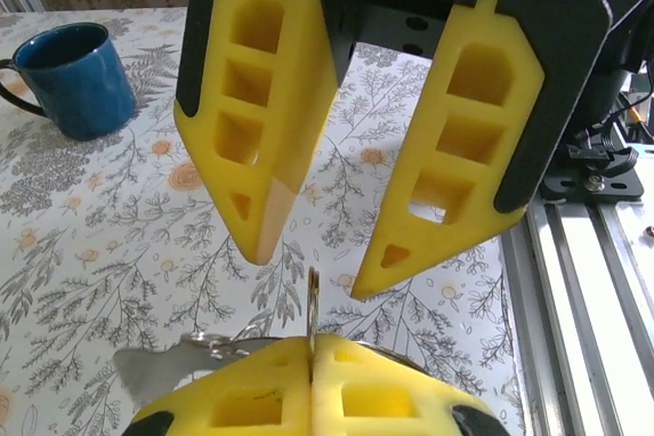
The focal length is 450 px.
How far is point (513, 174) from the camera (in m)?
0.08
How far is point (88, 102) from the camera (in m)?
0.42
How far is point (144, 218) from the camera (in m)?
0.37
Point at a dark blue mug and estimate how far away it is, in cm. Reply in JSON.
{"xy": [70, 66], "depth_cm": 38.7}
